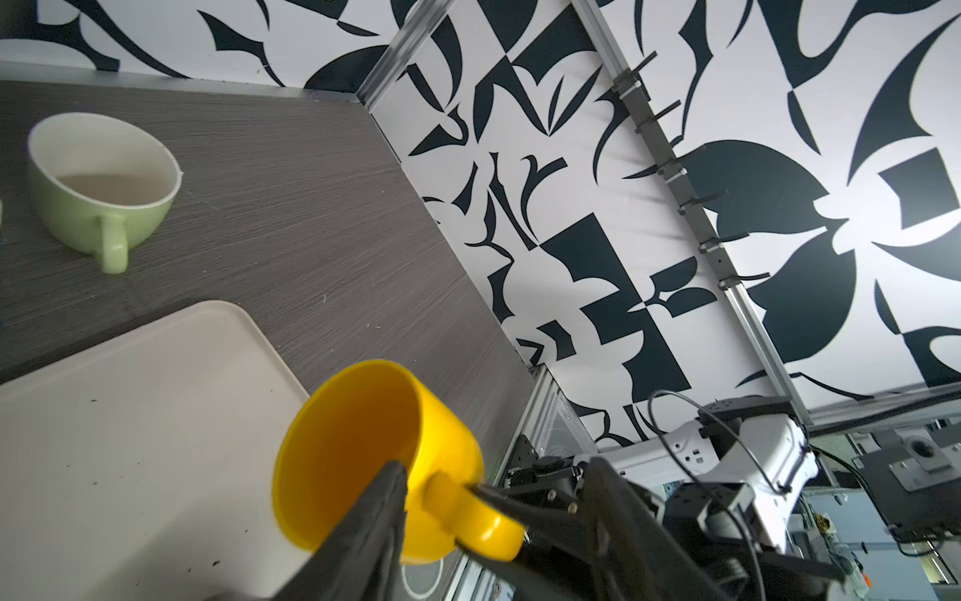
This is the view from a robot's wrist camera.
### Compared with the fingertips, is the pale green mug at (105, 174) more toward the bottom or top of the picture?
top

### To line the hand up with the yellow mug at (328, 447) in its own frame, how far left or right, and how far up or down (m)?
left by 0.087, down by 0.065

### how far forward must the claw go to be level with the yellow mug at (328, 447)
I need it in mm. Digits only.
65

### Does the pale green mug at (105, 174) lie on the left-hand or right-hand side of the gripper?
left

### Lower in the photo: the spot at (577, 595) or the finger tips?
the spot at (577, 595)

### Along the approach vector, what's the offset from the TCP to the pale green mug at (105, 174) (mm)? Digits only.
254

